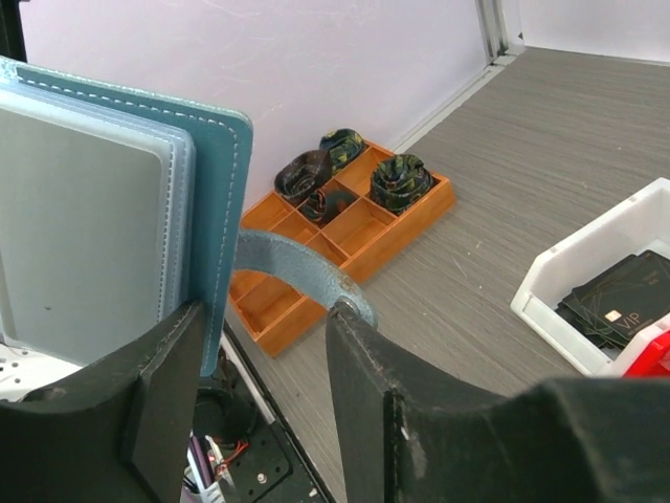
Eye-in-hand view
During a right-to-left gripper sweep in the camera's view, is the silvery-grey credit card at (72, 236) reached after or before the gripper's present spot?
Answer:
After
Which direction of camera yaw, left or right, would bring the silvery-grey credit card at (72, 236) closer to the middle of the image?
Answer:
Left
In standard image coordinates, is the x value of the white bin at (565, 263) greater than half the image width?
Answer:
Yes
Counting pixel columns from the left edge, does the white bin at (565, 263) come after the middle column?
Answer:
Yes
